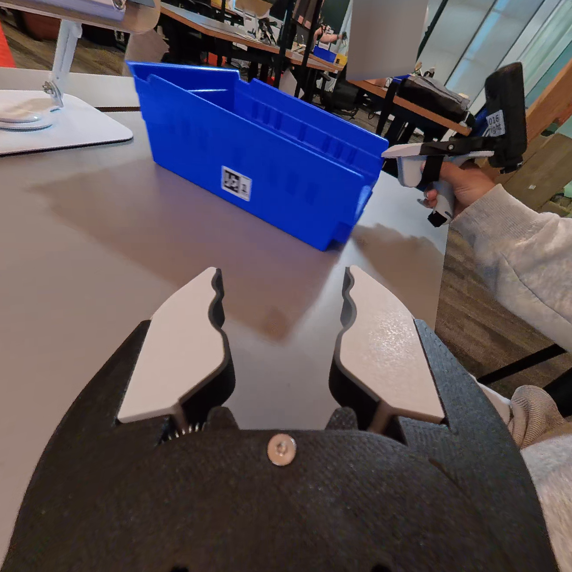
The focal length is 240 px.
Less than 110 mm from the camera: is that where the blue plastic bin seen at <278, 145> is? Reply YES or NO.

NO

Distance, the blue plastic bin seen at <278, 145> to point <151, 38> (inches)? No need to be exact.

108 in

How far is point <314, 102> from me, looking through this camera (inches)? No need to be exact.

163 in

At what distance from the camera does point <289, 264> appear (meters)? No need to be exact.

0.27 m

